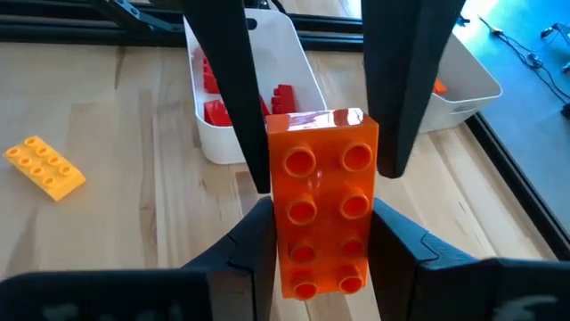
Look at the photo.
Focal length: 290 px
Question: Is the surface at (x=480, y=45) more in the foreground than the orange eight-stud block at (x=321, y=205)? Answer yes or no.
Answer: No

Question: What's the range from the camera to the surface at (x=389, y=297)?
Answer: 0.076 metres

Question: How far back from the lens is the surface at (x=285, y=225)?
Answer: 0.090 metres

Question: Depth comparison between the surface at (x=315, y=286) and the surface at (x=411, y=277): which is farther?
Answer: The surface at (x=315, y=286)

